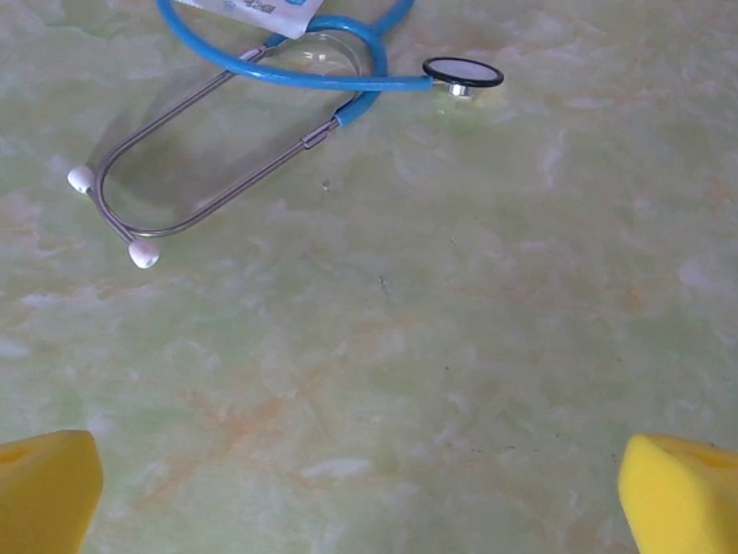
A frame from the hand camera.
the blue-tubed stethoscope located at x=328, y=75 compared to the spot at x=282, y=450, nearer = the spot at x=282, y=450
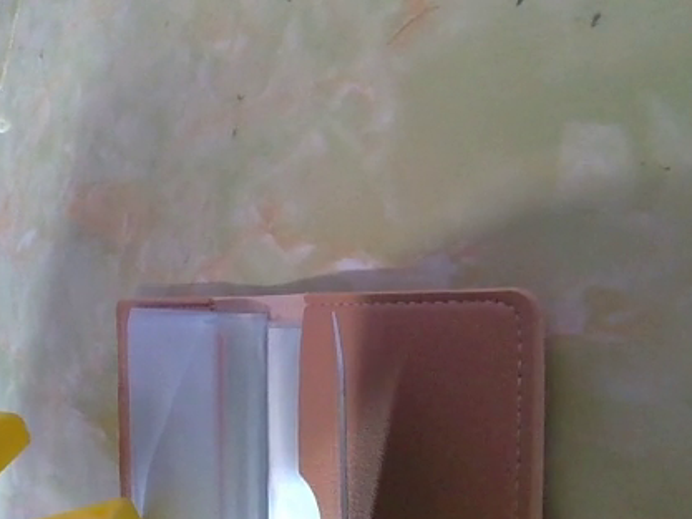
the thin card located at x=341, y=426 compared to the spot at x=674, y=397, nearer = the spot at x=674, y=397
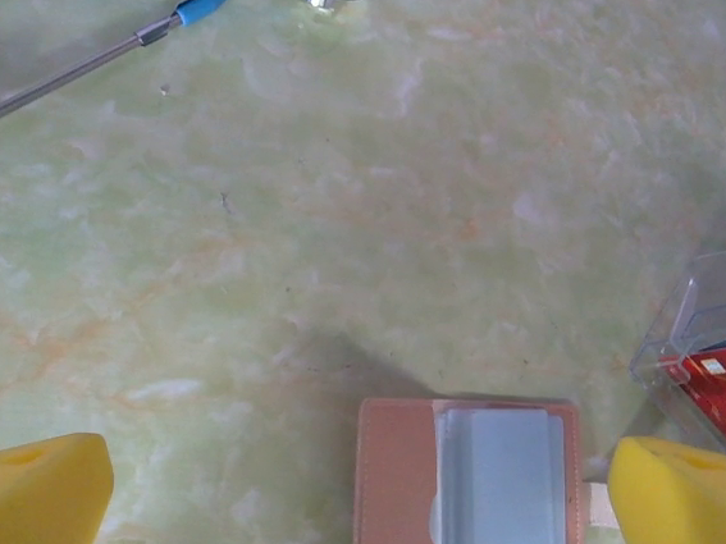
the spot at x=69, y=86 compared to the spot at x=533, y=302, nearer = the spot at x=69, y=86
